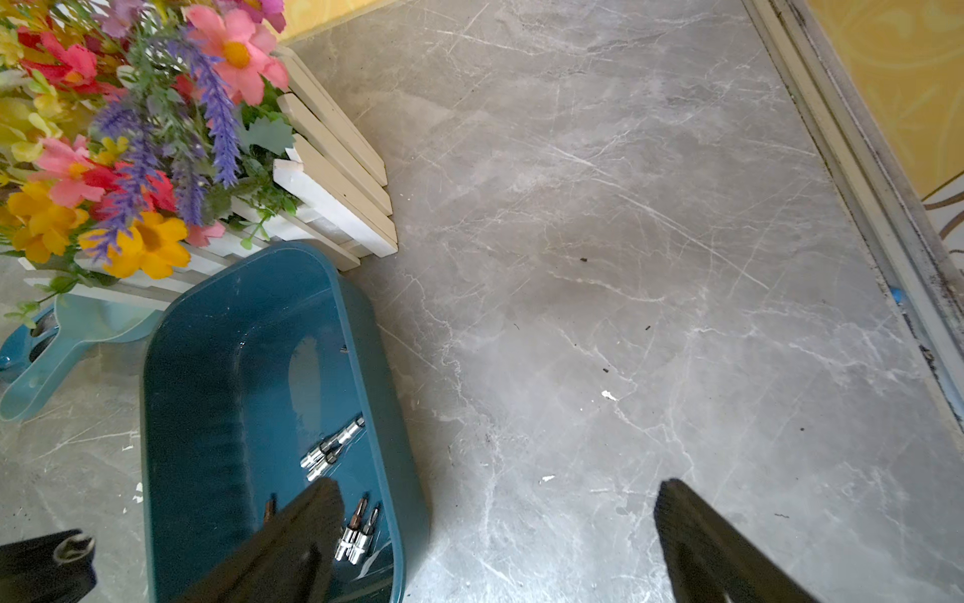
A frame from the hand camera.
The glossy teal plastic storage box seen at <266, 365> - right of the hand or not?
No.

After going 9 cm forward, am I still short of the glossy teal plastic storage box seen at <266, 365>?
Yes.

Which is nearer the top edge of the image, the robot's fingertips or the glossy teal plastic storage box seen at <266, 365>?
The glossy teal plastic storage box seen at <266, 365>.

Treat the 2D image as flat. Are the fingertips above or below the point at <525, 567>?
Above.

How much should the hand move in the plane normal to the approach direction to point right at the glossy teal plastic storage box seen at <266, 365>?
Left 20.2 cm; down 9.2 cm.

